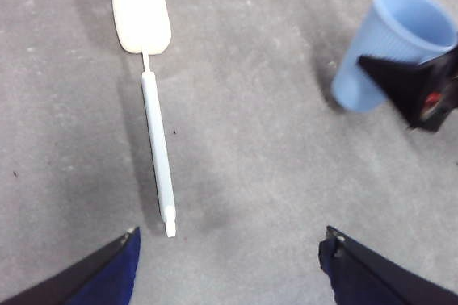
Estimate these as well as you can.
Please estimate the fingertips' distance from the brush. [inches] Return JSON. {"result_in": 8.8}
